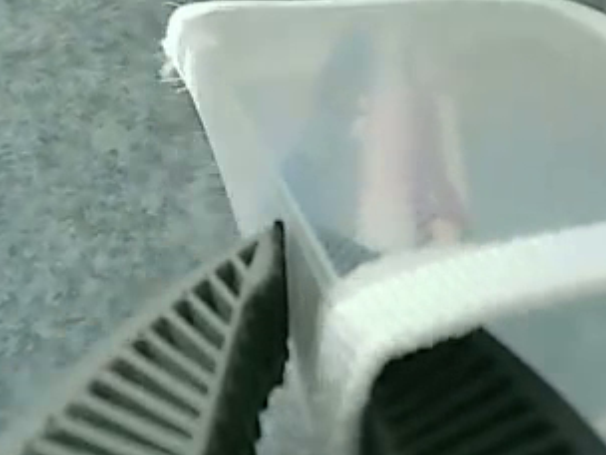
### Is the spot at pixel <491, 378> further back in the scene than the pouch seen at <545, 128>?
No.

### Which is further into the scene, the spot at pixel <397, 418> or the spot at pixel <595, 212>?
spot at pixel <595, 212>

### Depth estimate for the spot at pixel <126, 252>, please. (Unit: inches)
11.1

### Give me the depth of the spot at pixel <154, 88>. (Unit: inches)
11.1

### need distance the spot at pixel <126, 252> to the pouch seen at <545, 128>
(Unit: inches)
5.2

